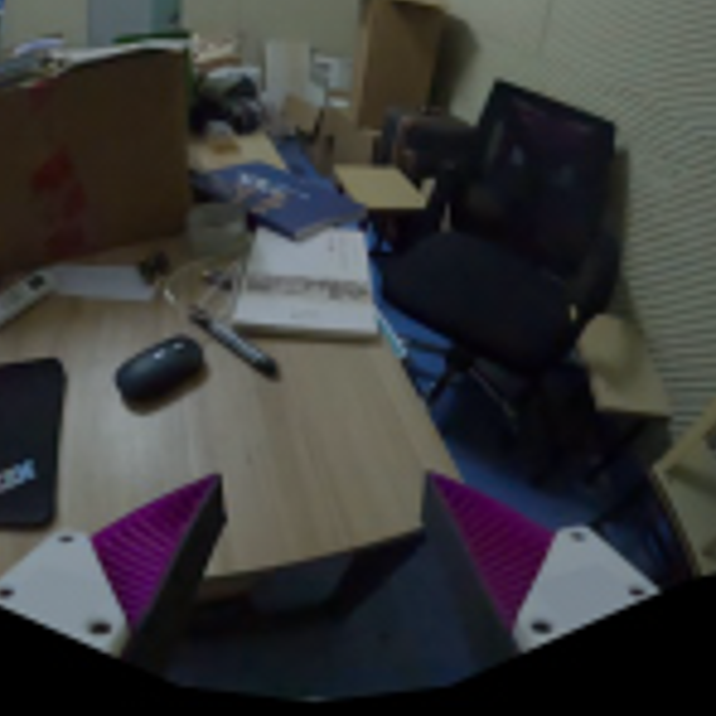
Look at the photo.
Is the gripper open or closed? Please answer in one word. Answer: Open
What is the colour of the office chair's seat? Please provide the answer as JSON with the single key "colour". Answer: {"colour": "black"}
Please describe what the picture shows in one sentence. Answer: The picture shows a cluttered office in which a two-fingered gripper is positioned at the edge of a wooden desk holding a computer mouse, a pen, books and a cardboard box, with an office chair standing beside it.
Along the viewing direction, how far away is the surface at (2, 365)? Answer: Around 37.8 cm.
